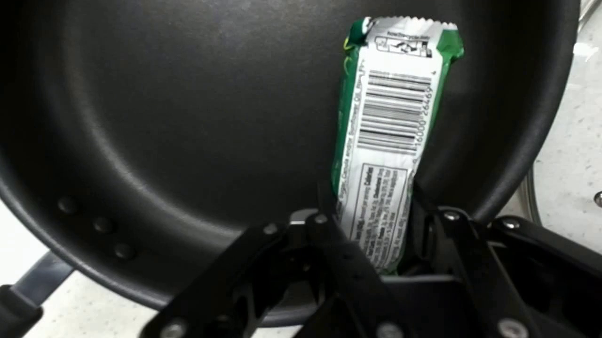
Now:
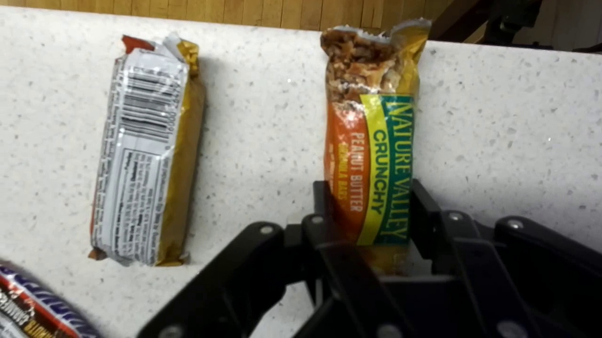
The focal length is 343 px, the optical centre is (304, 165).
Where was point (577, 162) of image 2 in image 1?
out of view
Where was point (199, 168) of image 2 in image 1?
out of view
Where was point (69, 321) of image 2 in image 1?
out of view
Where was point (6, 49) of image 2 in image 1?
out of view
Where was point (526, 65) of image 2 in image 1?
out of view
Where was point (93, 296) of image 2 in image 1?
out of view
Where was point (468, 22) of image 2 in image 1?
out of view
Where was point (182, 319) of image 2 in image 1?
on the gripper
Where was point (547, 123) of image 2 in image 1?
out of view
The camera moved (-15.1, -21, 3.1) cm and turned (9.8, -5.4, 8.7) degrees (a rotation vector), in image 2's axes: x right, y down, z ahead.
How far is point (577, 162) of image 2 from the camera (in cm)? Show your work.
Same point in image 1: out of view, so can't triangulate
Depth by eye ≈ 16.6 cm
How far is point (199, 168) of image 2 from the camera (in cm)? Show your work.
Same point in image 1: out of view, so can't triangulate
Depth by eye ≈ 18.5 cm
